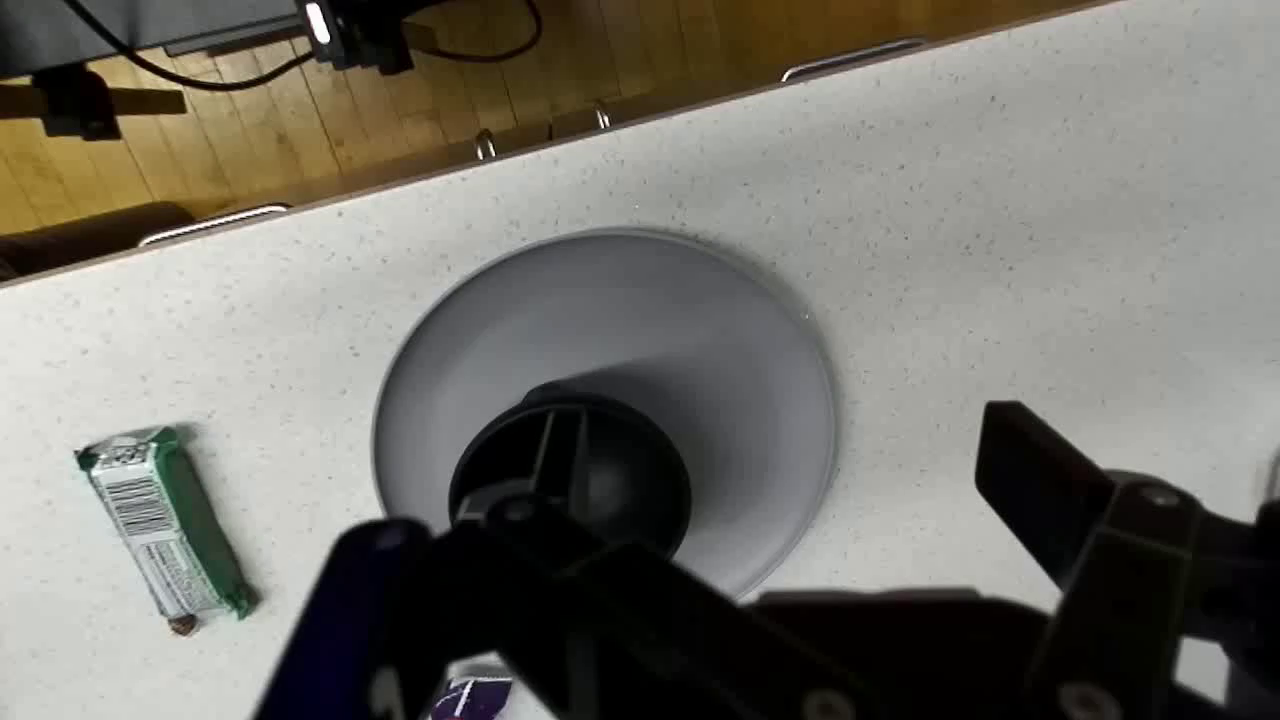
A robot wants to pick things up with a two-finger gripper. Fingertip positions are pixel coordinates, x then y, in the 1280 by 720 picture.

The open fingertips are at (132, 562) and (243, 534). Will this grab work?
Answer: Yes

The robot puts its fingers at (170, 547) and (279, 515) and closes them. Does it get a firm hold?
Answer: No

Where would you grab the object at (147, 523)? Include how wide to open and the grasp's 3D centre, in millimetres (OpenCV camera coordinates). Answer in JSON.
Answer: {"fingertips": [[118, 546], [255, 545]], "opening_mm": 73, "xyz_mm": [-262, 111, 416]}

